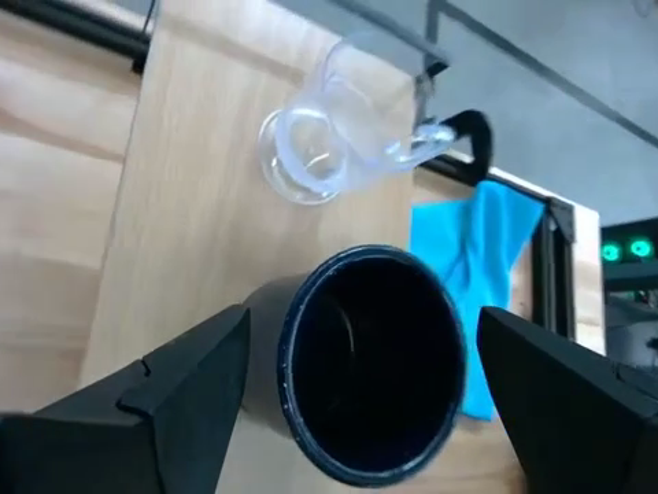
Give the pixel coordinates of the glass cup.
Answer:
(321, 131)

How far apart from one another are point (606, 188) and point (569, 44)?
2.532ft

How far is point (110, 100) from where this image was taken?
0.38 metres

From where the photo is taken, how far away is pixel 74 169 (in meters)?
0.36

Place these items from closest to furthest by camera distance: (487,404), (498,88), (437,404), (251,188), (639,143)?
(437,404)
(251,188)
(487,404)
(498,88)
(639,143)

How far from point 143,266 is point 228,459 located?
0.12 meters

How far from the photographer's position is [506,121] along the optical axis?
6.233 ft

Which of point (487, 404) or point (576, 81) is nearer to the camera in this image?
point (487, 404)

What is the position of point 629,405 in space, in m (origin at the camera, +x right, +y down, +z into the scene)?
(0.042, 0.022, 0.060)

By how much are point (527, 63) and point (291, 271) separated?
2.20m

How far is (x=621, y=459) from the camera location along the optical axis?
0.200 feet

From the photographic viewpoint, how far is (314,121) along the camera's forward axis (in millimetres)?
293

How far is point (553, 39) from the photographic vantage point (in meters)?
2.21

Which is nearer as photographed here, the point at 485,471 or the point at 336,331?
the point at 336,331

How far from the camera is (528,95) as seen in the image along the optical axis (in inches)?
79.83

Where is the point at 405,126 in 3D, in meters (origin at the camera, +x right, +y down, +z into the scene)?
(0.058, -0.091, 0.336)

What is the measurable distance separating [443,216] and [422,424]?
1.178ft

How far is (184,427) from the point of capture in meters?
0.07
